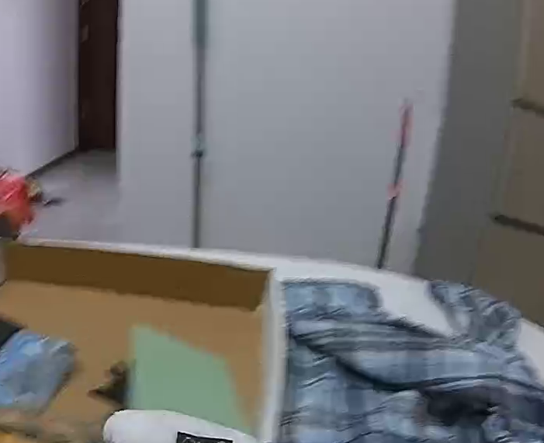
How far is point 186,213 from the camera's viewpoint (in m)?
1.465

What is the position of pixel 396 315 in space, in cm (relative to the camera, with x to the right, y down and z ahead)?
(11.7, 8.3, 43.1)

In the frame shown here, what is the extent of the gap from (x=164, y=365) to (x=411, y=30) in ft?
4.284

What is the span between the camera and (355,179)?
1.428 metres

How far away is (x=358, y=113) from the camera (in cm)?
136.9

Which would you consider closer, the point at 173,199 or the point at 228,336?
the point at 228,336

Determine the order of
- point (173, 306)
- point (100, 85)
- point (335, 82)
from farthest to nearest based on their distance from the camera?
point (100, 85) → point (335, 82) → point (173, 306)

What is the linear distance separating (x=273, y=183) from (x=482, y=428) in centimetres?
120.9

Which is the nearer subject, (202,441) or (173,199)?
(202,441)

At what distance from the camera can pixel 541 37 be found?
2.682 ft

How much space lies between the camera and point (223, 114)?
1.377m

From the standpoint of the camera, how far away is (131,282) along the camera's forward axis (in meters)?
0.370

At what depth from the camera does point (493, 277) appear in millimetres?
989

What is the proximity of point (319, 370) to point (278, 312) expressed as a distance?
5.8 centimetres

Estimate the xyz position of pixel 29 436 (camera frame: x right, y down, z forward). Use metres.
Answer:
(-0.118, 0.103, 0.195)

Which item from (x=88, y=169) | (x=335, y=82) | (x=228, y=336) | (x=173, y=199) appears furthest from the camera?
(x=88, y=169)

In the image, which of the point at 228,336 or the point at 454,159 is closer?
the point at 228,336

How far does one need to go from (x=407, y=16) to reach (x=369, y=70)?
0.209 m

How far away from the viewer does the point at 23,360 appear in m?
0.242

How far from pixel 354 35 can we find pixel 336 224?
576 mm

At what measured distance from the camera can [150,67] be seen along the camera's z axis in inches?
52.52

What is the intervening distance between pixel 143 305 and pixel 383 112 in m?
1.162

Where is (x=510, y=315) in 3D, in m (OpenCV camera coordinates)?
(0.247, 0.081, 0.440)
